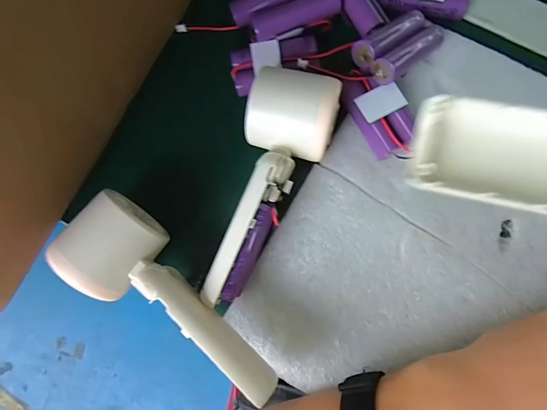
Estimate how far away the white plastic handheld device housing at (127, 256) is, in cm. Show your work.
Endpoints: (56, 237), (276, 384)
Real size: about 17.1 cm
Apparent size = sqrt((276 - 56)^2 + (384 - 237)^2) = 265 px
Focal length: about 340 px
Depth = focal length * real size / apparent size = 340 * 17.1 / 265 = 21.9 cm
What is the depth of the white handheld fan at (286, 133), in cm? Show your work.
Endpoints: (272, 67), (212, 308)
Real size: about 16.0 cm
Apparent size = sqrt((272 - 212)^2 + (308 - 67)^2) = 248 px
Depth = focal length * real size / apparent size = 340 * 16.0 / 248 = 21.9 cm
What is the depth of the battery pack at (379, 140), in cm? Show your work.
Endpoints: (345, 80), (389, 155)
Real size: about 6.3 cm
Apparent size = sqrt((389 - 345)^2 + (155 - 80)^2) = 87 px
Depth = focal length * real size / apparent size = 340 * 6.3 / 87 = 24.6 cm
